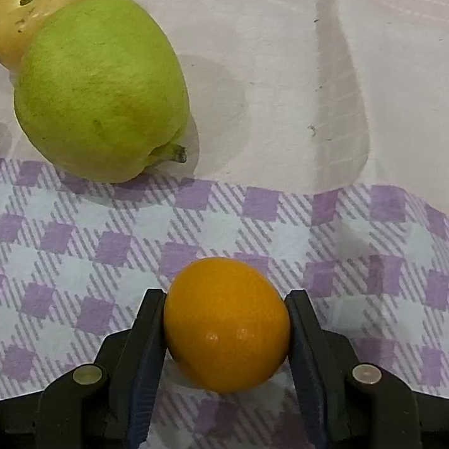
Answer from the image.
Question: Suppose a bug flipped the camera feed horizontally. Would the green fruit at [99, 88] then show up to the right or left of the orange at [225, 315]?
(A) left
(B) right
Answer: (B)

Question: With left and right reversed by mistake, which of the green fruit at [99, 88] or the orange at [225, 315] would be picked as 'the one on the left'?
(A) the green fruit
(B) the orange
Answer: (B)

